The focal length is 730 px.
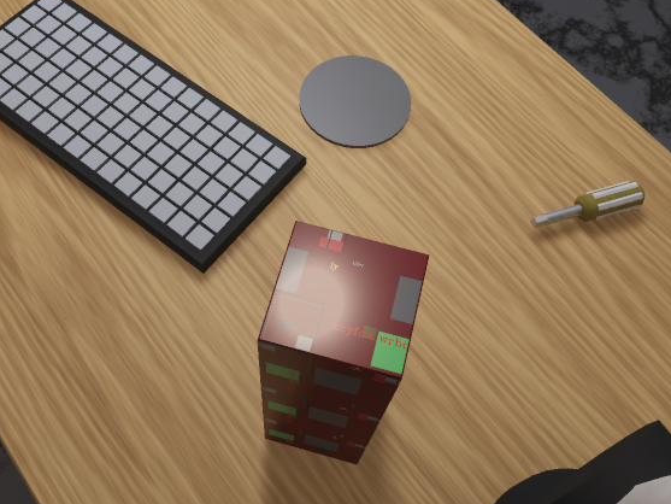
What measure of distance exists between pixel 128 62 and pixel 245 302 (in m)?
0.245

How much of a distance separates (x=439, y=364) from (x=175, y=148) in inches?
10.77

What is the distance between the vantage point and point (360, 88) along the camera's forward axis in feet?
2.136

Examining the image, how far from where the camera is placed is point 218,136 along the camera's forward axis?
60.2 centimetres

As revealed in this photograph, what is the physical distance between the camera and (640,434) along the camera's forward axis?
14.86 inches

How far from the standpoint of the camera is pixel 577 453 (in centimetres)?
52.3

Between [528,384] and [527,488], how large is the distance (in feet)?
0.296

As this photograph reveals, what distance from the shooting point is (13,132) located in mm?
611

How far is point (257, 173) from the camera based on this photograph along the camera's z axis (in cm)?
58.9

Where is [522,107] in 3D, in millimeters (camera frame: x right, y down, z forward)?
(167, -129, 659)

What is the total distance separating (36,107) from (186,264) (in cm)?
19.0

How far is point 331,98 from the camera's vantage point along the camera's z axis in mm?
644

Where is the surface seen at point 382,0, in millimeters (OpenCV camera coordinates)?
(45, -242, 706)

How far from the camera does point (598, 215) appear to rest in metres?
0.596
